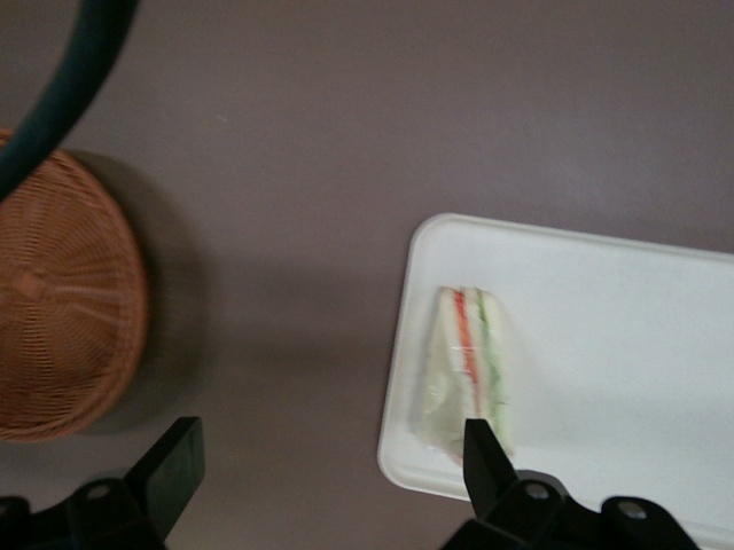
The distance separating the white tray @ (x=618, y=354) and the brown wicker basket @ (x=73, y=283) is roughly 510 mm.
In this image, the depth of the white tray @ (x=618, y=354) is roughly 383 mm.
